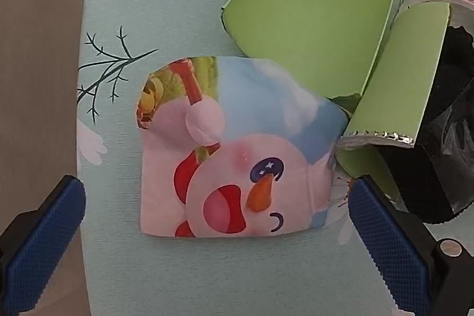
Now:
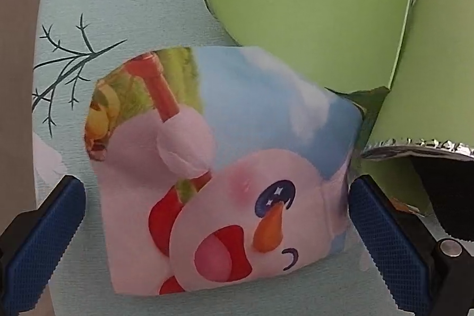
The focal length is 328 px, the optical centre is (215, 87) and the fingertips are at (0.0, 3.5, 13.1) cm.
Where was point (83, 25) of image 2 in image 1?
[122, 35]
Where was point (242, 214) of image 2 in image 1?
[240, 178]
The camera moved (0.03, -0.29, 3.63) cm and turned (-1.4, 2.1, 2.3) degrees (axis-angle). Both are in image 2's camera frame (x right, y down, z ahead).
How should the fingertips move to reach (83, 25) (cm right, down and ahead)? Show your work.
Match in image 1: (122, 35)
Lens distortion: too large to triangulate
Depth by eye ≈ 13.9 cm
Right of the camera ≈ -6.0 cm
Down from the camera ≈ -2.8 cm
From the fingertips = (right, down, depth) − fingertips = (-6.0, -2.8, 13.9) − (0.0, 3.5, 13.1) = (-6.0, -6.3, 0.8) cm
Would closing now pinch that exact spot? no
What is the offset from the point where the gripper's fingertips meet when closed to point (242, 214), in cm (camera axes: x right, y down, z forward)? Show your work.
Match in image 1: (240, 178)
Lens distortion: too large to triangulate
Depth by eye ≈ 8.9 cm
Right of the camera ≈ 0.8 cm
Down from the camera ≈ 3.7 cm
From the fingertips = (right, down, depth) − fingertips = (0.8, 3.7, 8.9) − (0.0, 3.5, 13.1) = (0.8, 0.2, -4.2) cm
Would closing now pinch that exact spot? maybe
